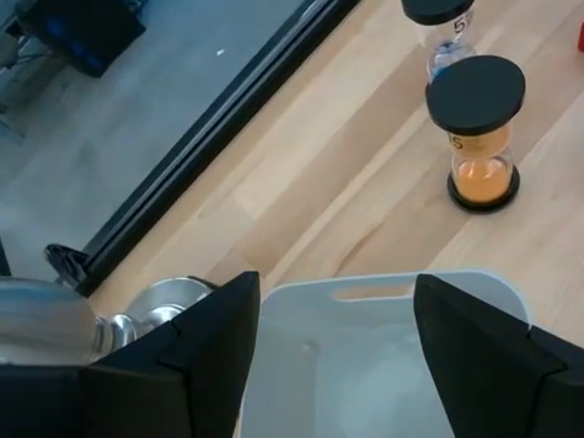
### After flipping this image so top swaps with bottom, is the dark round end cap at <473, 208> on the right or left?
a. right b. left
a

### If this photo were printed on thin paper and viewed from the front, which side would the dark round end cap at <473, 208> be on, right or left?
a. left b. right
b

